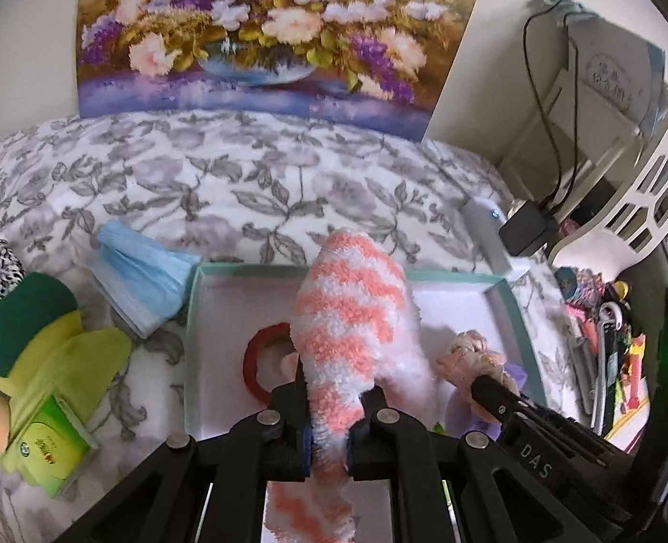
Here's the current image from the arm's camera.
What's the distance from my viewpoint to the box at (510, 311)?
26 cm
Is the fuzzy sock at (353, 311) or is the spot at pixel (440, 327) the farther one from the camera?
The spot at pixel (440, 327)
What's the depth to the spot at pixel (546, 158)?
52 cm
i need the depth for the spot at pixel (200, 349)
18 cm
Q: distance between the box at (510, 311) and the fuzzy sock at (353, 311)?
24 cm
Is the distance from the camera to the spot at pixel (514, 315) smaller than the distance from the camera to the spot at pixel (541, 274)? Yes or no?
Yes
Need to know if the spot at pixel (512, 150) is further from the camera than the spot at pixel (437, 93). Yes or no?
Yes
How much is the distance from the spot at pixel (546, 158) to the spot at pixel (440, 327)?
59 cm
